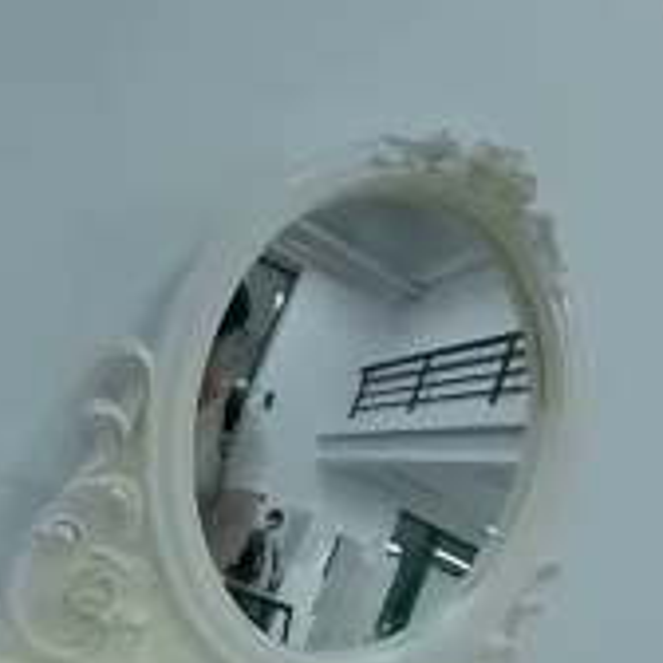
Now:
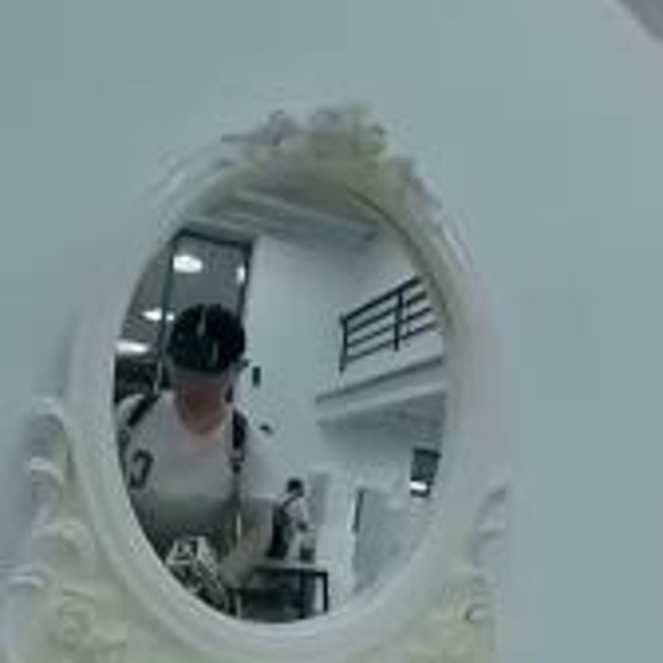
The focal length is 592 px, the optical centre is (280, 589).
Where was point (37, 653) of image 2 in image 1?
[44, 615]
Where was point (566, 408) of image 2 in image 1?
[623, 504]
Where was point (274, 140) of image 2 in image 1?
[434, 156]
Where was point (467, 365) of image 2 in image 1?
[554, 435]
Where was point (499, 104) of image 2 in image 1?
[632, 196]
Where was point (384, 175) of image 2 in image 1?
[525, 226]
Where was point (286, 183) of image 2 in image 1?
[417, 206]
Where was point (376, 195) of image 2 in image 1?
[511, 243]
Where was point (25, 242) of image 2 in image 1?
[154, 174]
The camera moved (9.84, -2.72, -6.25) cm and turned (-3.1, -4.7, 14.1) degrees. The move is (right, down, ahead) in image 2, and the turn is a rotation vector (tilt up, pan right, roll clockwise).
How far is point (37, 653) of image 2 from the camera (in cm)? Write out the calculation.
Match in image 1: (44, 615)
Lens distortion: too large to triangulate
Depth by eye ≈ 64.1 cm
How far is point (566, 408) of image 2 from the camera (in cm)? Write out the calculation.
Match in image 1: (623, 504)
Lens distortion: too large to triangulate
Depth by eye ≈ 83.9 cm
